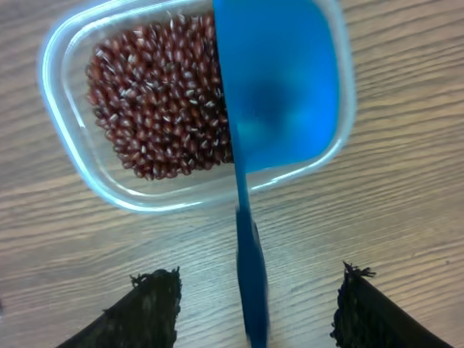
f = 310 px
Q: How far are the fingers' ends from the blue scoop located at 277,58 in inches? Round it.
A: 5 in
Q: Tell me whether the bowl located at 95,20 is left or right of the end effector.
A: Left
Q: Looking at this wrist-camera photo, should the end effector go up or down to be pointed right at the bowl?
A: Up
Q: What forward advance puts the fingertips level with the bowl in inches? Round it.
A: 4 in
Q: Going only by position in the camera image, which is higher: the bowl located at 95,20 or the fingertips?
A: The bowl located at 95,20
